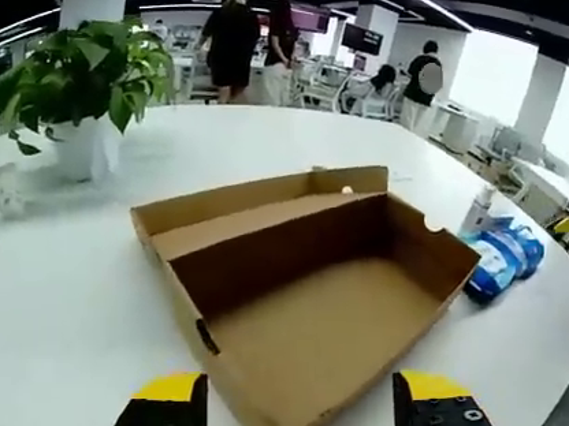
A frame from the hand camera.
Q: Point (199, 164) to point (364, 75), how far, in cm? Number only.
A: 372.6
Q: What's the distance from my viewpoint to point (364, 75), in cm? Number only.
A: 356.2
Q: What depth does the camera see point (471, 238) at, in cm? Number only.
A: 42.1
